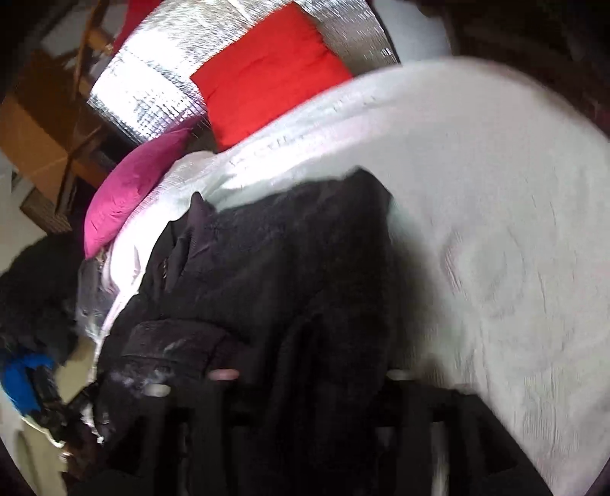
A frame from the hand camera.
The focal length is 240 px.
Q1. Find the depth of pixel <497, 217>. No need to be exact. Don't use digits.
A1. twelve centimetres

Q2. Depth of pixel <319, 128> from the viewer? No need to be exact. Don't use digits.
A2. twenty-nine centimetres

Q3. depth of pixel <232, 135>
No need to be exact. Don't use digits.
A3. fifty-two centimetres

